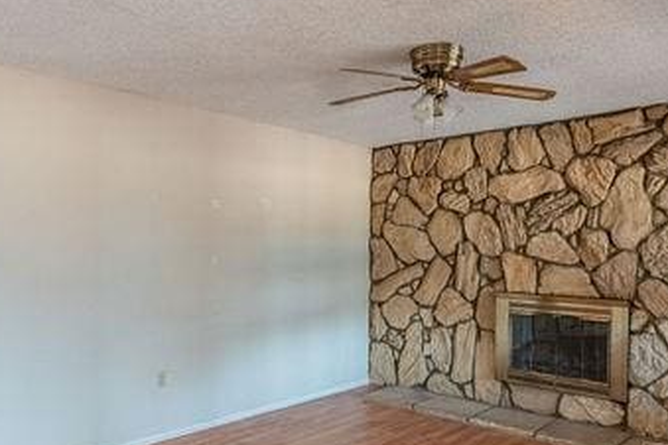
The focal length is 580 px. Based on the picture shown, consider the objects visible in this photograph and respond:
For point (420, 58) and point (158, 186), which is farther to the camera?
point (158, 186)

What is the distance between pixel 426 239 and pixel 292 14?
3.21 m

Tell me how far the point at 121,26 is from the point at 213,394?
2.75 meters

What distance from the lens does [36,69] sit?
10.9ft

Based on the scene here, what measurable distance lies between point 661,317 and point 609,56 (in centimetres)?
202

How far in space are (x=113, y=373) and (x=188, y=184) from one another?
4.69ft

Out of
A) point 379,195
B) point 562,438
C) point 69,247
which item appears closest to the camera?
point 69,247

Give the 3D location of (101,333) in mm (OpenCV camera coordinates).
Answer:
(-1521, 728, 3609)

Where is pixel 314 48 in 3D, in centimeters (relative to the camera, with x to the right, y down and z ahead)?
(-11, -89, 304)

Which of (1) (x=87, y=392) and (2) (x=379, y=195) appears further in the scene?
(2) (x=379, y=195)

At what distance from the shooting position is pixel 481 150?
16.9ft

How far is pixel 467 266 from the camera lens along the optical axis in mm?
5177

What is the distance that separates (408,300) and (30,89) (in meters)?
3.68

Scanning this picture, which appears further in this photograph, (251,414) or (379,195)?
(379,195)

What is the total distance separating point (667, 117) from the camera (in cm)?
427

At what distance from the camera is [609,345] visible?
4.41 m

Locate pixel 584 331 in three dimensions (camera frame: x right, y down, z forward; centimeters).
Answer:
(191, 85, 457)

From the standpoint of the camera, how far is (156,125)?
13.1 feet

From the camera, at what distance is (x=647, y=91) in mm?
3943

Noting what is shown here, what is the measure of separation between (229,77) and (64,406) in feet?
7.46

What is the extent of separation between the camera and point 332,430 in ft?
14.0

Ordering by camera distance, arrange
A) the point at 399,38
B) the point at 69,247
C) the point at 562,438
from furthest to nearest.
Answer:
the point at 562,438
the point at 69,247
the point at 399,38

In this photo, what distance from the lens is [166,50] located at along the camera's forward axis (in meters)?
3.05
